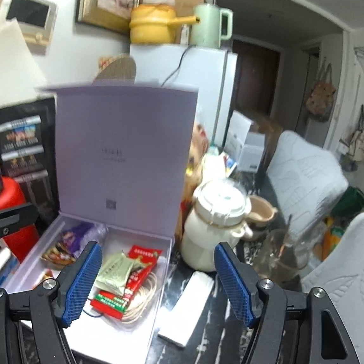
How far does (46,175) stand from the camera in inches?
11.79

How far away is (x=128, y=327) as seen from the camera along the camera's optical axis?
218 mm

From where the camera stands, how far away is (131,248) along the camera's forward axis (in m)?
0.314

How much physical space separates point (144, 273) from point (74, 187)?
0.185 meters

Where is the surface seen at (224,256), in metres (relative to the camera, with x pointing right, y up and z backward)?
(0.025, -0.041, -0.102)

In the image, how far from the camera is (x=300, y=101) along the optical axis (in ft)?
7.823

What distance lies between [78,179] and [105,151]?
7.4 cm

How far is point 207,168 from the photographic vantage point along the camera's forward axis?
0.564 metres

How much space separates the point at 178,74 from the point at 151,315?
2.948 ft

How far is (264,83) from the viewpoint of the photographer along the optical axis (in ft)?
10.176

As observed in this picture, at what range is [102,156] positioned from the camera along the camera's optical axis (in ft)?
0.900

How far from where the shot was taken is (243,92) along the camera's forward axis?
10.736 feet

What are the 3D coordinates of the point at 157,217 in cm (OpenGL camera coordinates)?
(-3.9, -5.7, -30.6)

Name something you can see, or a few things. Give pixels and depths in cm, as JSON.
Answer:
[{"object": "white tissue pack", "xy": [188, 305], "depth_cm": 25.3}, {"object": "white lidded jar", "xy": [213, 229], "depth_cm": 27.6}, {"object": "red container", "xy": [21, 243], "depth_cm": 23.0}, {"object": "pale packet", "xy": [115, 273], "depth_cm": 24.9}]

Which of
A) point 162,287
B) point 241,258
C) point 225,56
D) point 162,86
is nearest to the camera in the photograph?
point 162,86

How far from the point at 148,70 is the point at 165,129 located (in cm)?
73.3

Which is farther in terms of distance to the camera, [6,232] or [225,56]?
[225,56]

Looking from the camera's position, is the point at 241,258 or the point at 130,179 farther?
the point at 241,258
